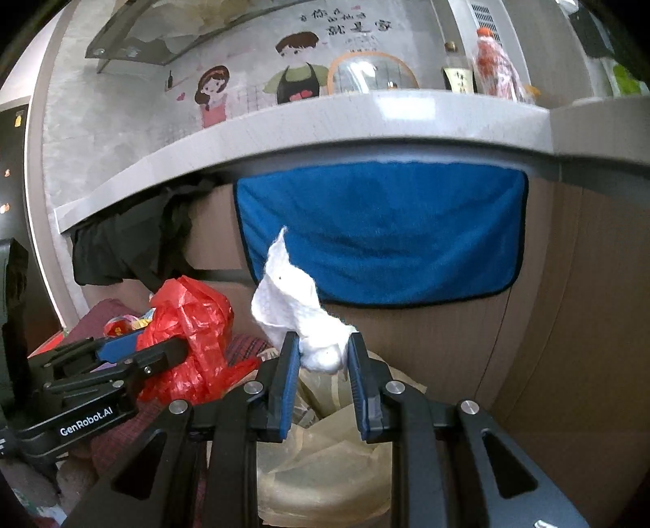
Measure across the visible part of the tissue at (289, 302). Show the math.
Real span ≈ 6.4 cm
Endpoints: (264, 265), (337, 371)
Span in pixels = √((337 - 264)² + (371 - 265)²) = 129 px
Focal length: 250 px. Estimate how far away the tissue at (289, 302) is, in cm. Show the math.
Depth = focal length × real span / span in pixels = 250 × 6.4 / 129 = 12.4 cm
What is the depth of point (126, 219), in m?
0.369
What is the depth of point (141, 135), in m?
0.864
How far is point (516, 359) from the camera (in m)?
0.289
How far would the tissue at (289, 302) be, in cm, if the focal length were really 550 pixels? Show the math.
Depth = focal length × real span / span in pixels = 550 × 6.4 / 129 = 27.3 cm
